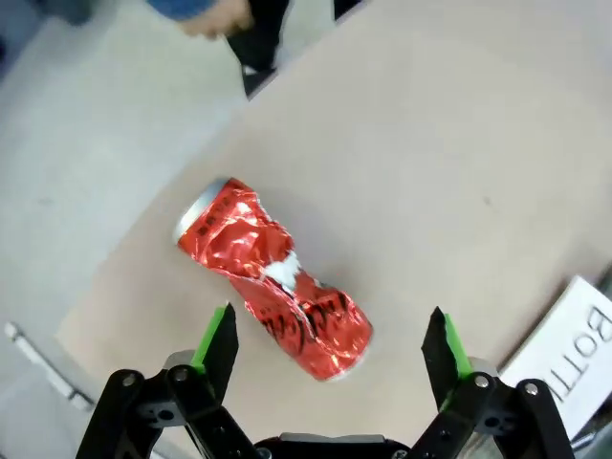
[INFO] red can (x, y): <273, 283>
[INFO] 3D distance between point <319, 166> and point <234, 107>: 91.8 cm
